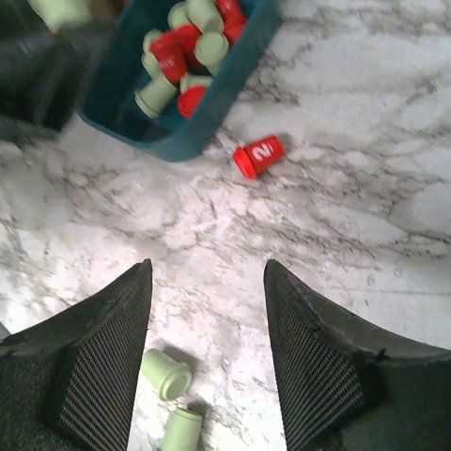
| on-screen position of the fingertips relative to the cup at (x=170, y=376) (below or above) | above |
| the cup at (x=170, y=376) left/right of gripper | left |
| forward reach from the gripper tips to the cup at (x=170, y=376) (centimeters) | 2.1 |
